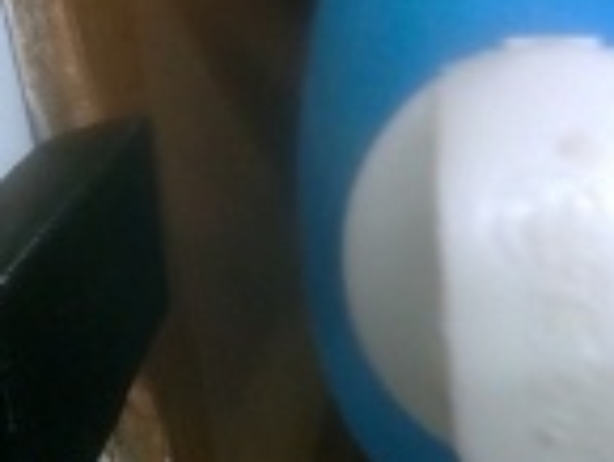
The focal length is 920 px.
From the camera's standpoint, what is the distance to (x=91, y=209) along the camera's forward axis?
0.278ft

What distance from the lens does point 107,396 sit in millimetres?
88

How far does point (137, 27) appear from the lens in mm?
123

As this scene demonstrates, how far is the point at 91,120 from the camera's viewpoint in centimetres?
9.7

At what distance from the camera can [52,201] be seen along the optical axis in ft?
0.267

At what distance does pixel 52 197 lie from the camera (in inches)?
3.23
